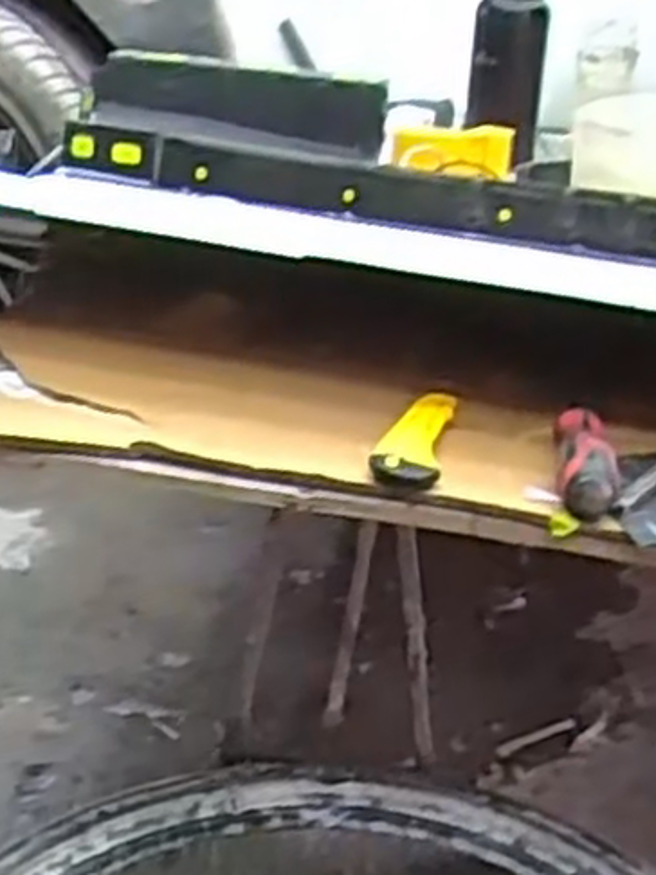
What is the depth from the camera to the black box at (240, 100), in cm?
139.4
